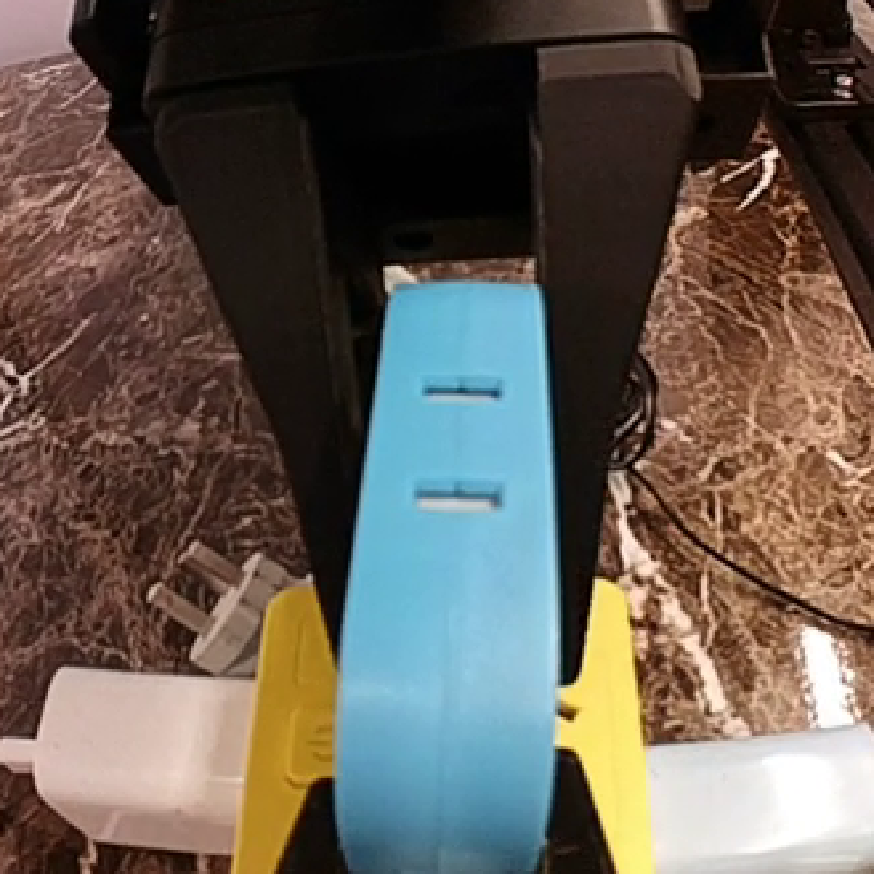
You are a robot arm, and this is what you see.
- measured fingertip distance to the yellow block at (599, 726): 1.6 in
